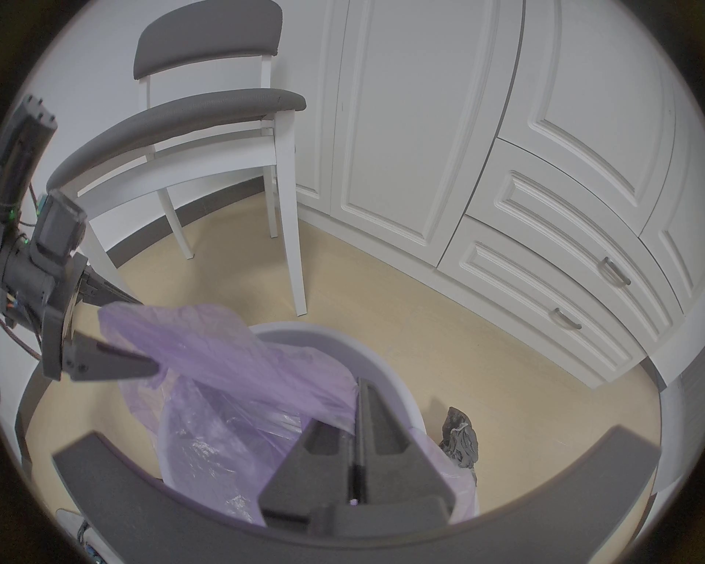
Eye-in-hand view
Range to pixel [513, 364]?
41 cm
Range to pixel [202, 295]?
46 cm
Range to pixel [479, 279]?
45 cm
